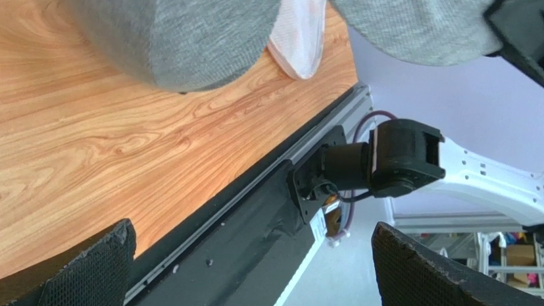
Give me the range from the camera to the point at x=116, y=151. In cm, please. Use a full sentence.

From the lens, the point at x=116, y=151 is about 29.4 cm away.

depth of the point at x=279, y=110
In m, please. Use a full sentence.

The range from the camera to the point at x=279, y=110 is 0.514 m.

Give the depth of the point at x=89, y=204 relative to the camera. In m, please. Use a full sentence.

From the viewpoint of this photo, the point at x=89, y=204 is 0.269 m away.

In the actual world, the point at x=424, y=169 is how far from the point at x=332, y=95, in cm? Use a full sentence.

The direct distance between the point at x=424, y=169 and the point at x=332, y=95 works out to 23.1 cm.

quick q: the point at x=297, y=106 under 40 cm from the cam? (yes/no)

No.

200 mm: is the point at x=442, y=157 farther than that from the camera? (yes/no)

Yes.

